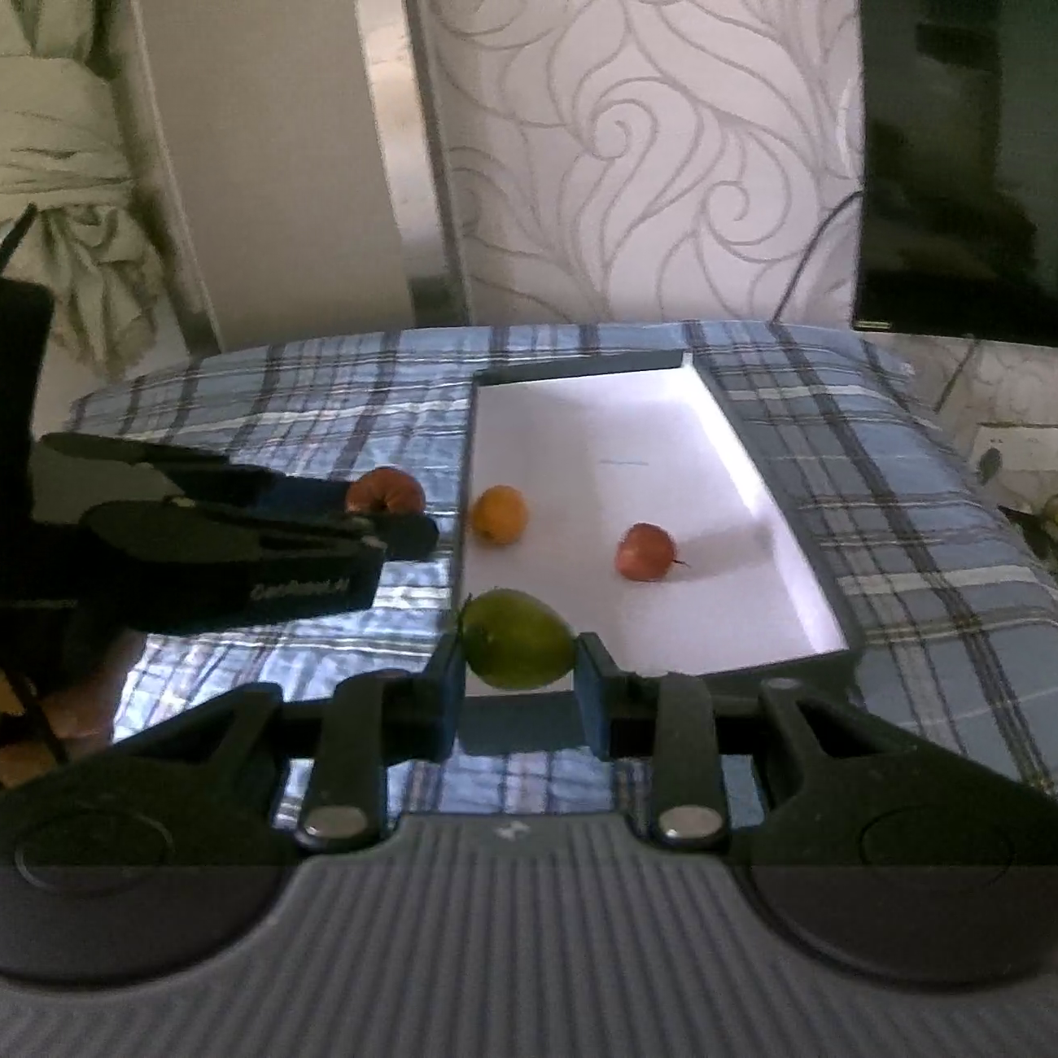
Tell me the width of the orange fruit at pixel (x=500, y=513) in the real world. 0.033 m
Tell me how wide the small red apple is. 0.033 m
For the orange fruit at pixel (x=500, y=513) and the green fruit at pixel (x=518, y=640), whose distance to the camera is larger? the orange fruit
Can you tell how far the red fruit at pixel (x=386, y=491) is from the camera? 0.240 m
